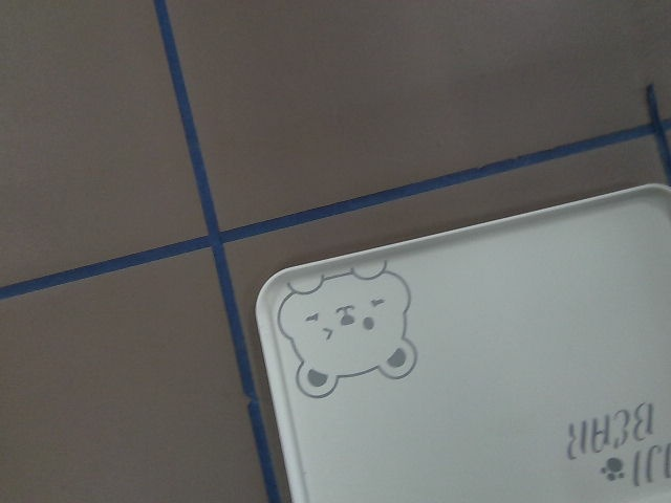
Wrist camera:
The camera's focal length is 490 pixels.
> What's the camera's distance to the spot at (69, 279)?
About 0.408 m.
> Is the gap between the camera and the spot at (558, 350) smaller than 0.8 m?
Yep.
